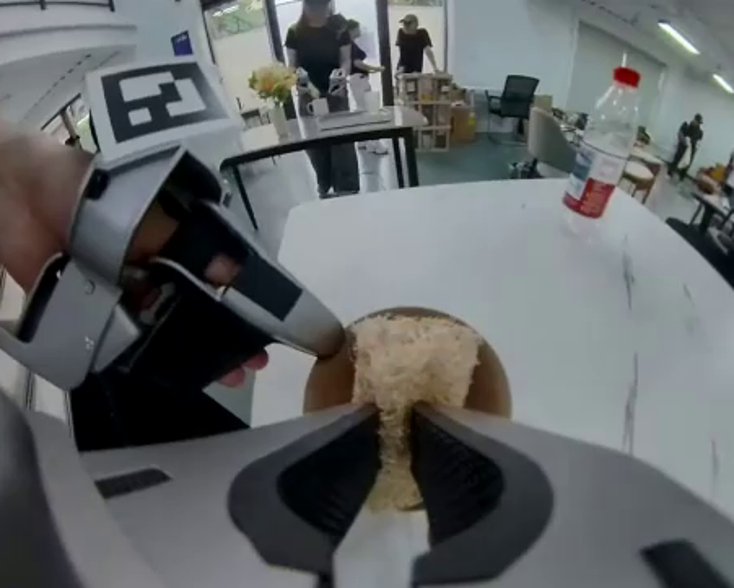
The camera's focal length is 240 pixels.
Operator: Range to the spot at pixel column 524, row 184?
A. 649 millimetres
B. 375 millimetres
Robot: B
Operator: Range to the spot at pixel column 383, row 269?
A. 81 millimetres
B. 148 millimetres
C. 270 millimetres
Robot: C
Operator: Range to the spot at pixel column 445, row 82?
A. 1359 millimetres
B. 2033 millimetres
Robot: B
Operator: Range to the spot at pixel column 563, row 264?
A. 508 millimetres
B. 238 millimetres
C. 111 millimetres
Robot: B
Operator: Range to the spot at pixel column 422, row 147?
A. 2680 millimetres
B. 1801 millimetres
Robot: A
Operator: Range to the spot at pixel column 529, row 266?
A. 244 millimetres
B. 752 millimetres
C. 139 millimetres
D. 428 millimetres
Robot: A
